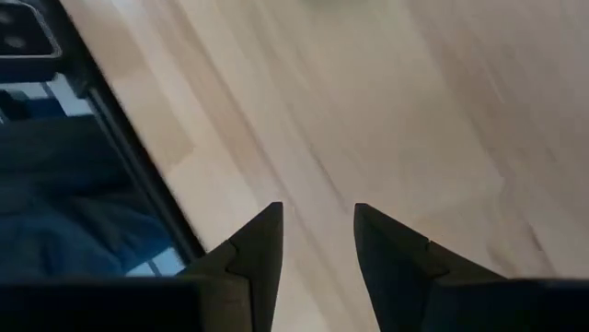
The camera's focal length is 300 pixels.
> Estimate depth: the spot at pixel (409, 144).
0.133 m.
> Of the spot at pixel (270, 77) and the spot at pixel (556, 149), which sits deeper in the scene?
The spot at pixel (270, 77).
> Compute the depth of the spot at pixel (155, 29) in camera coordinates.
0.184 m.
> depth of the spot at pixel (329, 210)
0.163 m.
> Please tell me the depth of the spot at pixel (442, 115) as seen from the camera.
0.123 m.
